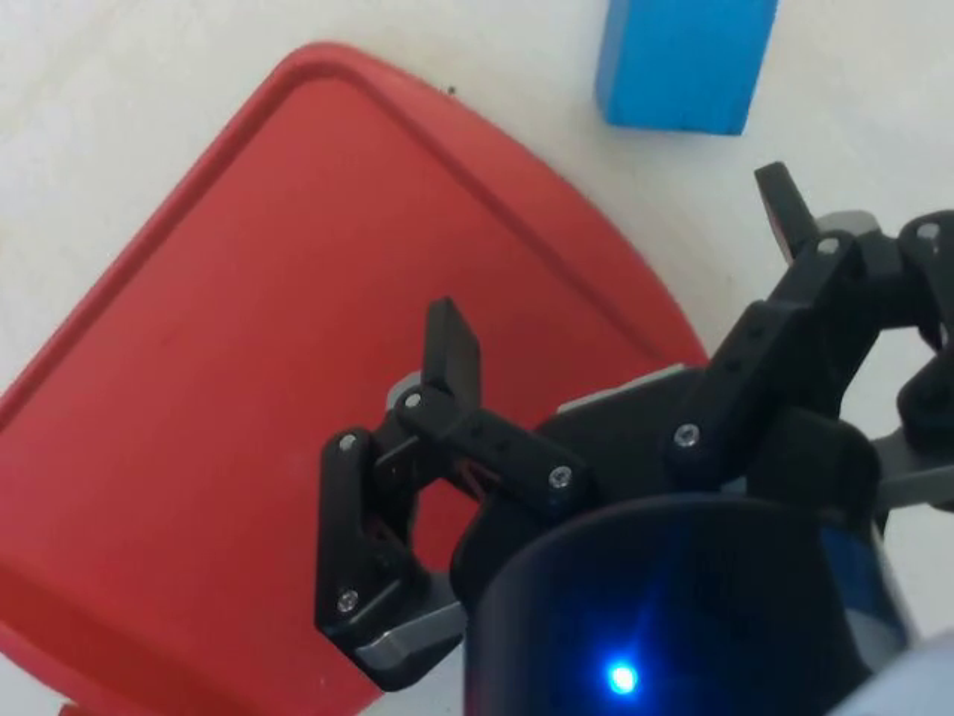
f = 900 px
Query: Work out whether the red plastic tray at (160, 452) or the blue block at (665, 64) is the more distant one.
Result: The red plastic tray is further away.
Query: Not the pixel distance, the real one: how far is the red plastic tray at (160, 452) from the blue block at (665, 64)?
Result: It's about 29.9 centimeters.
